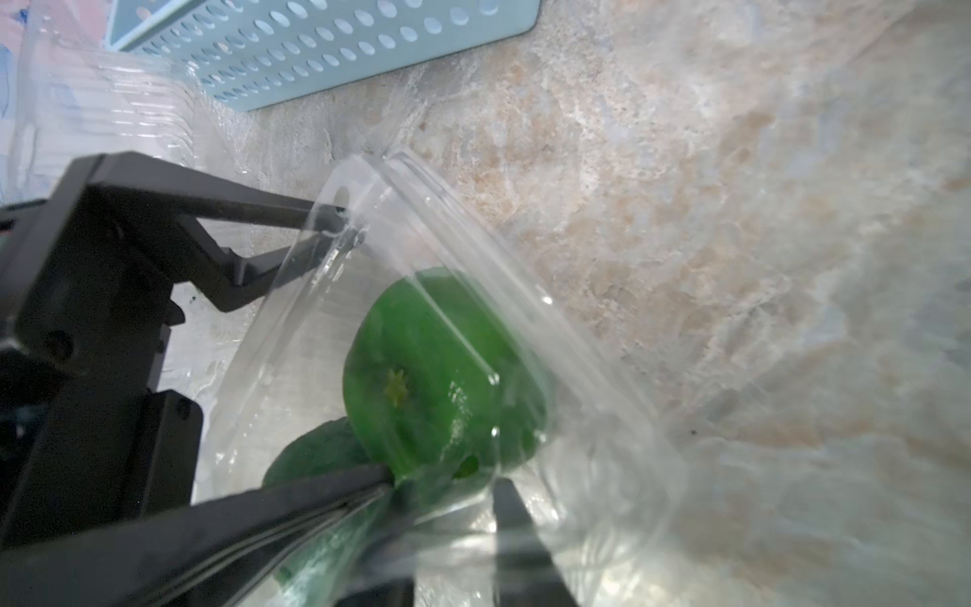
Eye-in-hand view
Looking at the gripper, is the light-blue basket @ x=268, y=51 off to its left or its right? It's left for the light-blue basket @ x=268, y=51.
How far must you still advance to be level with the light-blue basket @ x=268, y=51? Roughly 169 mm ahead of the tips.
